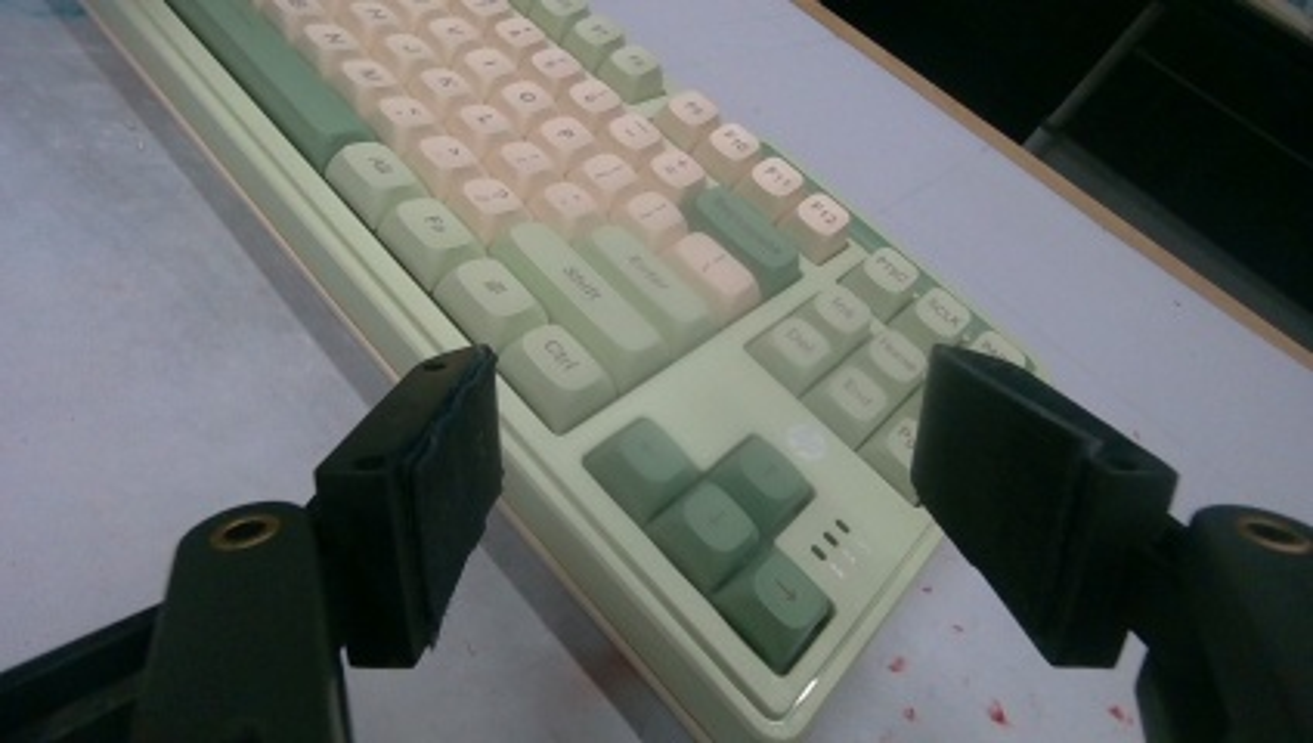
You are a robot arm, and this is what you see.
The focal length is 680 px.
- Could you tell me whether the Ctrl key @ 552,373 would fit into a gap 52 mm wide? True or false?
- True.
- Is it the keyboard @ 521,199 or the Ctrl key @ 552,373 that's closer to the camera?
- The Ctrl key.
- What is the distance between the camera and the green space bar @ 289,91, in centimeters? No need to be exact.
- Around 17 cm.
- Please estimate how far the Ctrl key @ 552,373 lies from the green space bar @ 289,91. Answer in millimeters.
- Around 108 mm.
